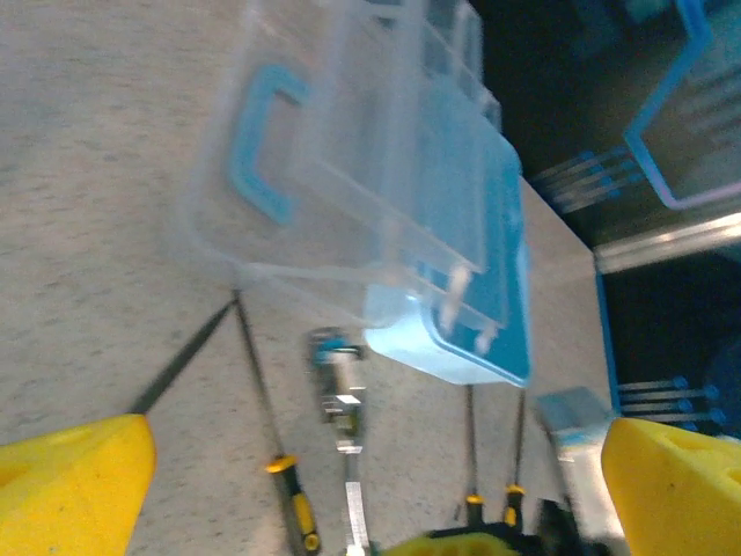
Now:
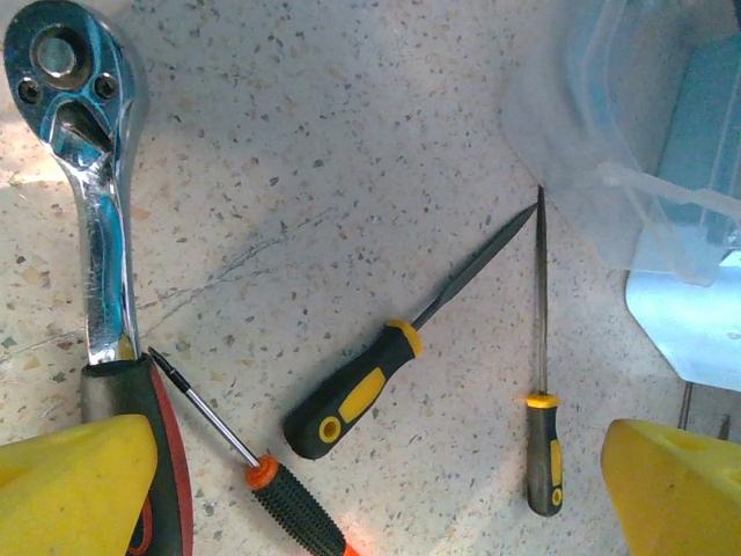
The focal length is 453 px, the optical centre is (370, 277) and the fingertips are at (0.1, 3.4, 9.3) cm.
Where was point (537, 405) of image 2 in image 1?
[276, 470]
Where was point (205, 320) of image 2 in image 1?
out of view
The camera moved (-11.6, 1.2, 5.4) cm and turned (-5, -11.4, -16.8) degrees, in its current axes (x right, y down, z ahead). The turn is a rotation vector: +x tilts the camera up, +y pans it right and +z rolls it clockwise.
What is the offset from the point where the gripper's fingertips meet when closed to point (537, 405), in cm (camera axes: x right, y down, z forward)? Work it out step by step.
In image 1: (276, 470)
Lens distortion: small
With the camera's turn undone = (276, 470) rotated by (5, 11.4, 16.8) degrees = (325, 400)
Shift in x = 325 - 537 = -212 px
Pixels from centre = 325 - 370 = -45 px
Depth = (focal length * move right - pixels from centre * move ahead) / shift = (453 * (-11.6) - (-45) * 5.4) / (-212) = (-5254.8 - (-243)) / (-212) = -5011.8 / (-212) = 23.6 cm
Right of the camera: about 8.8 cm
Down from the camera: about 6.8 cm
Offset = (right, down, depth) - fingertips = (8.8, 6.8, 23.6) - (0.1, 3.4, 9.3) = (8.7, 3.4, 14.3) cm
Would closing now pinch that exact spot? no
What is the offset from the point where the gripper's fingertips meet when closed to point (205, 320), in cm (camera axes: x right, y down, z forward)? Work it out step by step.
In image 1: out of view, so can't triangulate
Depth: about 13.6 cm
Right of the camera = (x - centre x) * depth / focal length = (205 - 370) * 13.6 / 453 = -5.0 cm
Down from the camera = (y - centre y) * depth / focal length = (320 - 277) * 13.6 / 453 = 1.3 cm
Offset = (right, down, depth) - fingertips = (-5.0, 1.3, 13.6) - (0.1, 3.4, 9.3) = (-5.1, -2.1, 4.3) cm
Would closing now pinch that exact spot? no
